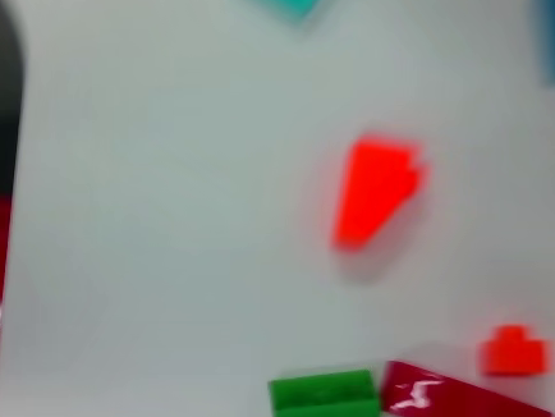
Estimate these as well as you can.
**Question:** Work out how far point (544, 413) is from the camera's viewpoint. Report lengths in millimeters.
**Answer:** About 230 mm.

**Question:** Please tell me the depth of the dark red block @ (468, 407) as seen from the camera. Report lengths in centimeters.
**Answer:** About 22.9 cm from the camera.

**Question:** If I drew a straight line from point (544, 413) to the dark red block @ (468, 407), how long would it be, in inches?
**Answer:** roughly 0.9 in

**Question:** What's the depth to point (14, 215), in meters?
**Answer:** The camera is 0.247 m from point (14, 215).

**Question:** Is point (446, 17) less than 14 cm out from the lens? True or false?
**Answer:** false

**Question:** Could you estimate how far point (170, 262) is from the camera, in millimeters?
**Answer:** Roughly 245 mm.

